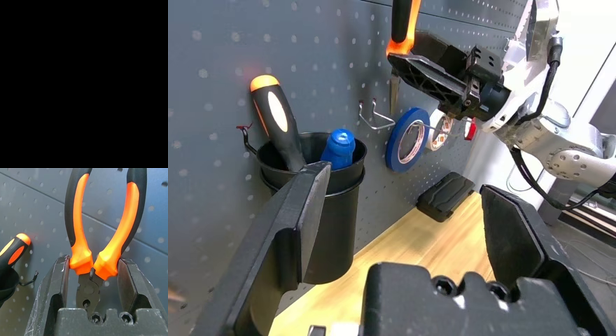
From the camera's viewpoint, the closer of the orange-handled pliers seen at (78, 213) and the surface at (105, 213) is the orange-handled pliers seen at (78, 213).
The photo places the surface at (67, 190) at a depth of 3.7 inches.
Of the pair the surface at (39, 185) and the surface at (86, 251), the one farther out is the surface at (39, 185).
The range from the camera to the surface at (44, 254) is 8.1 inches.
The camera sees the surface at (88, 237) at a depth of 6.9 inches.
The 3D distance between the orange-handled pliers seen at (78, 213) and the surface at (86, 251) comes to 1.1 inches.
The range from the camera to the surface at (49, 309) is 2.7 inches.
